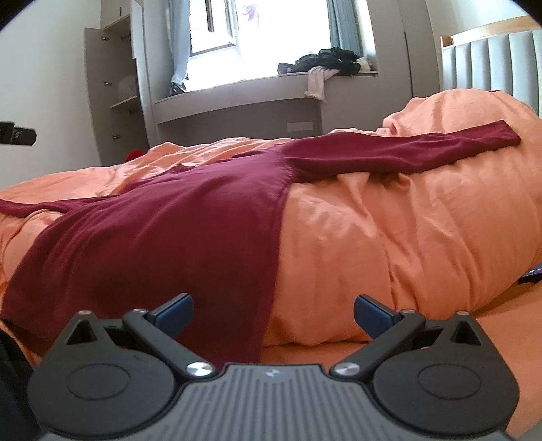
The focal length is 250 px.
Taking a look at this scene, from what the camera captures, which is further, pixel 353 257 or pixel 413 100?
pixel 413 100

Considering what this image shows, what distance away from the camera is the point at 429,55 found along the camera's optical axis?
1.31 m

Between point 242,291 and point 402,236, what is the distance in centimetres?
19.0

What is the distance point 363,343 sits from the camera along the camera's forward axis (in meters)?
0.21

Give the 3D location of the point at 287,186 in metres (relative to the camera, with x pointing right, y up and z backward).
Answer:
(0.018, 0.065, -0.323)

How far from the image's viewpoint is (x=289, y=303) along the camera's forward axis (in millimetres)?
217

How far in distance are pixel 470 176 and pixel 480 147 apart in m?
0.08

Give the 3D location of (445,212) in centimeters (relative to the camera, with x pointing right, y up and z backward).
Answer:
(20.6, 2.8, -25.0)

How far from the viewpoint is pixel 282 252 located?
0.775 ft

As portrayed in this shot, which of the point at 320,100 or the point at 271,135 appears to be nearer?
the point at 320,100

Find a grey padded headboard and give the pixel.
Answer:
(491, 61)

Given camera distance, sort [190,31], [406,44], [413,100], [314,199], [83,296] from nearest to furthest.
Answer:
1. [83,296]
2. [314,199]
3. [413,100]
4. [406,44]
5. [190,31]

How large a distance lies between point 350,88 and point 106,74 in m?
2.19

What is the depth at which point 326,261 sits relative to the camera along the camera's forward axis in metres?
0.23

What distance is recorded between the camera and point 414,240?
0.828 feet

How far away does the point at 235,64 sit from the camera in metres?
2.12

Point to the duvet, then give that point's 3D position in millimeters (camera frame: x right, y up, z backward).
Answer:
(389,231), at (138, 6, -279)

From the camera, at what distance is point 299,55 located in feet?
6.73

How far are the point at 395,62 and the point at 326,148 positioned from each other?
68.42 inches
